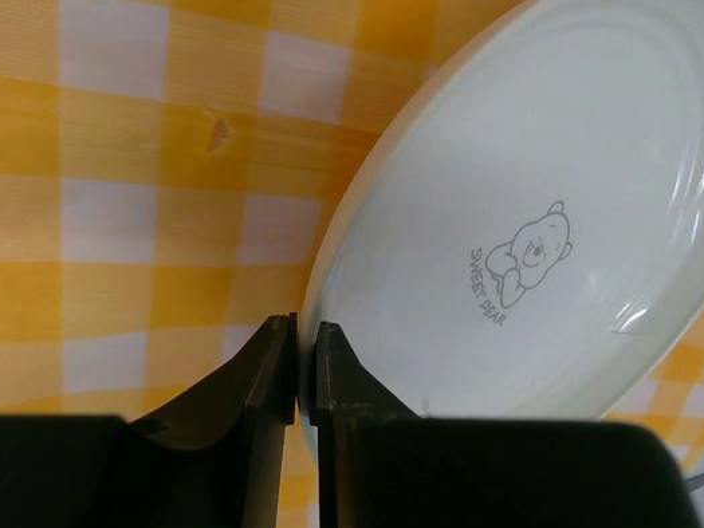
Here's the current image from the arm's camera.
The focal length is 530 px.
Operator: Is there a plate in view? Reply YES or NO.
Robot: YES
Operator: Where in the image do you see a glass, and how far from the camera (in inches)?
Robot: Not in frame
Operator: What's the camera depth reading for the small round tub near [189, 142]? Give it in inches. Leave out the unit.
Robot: Not in view
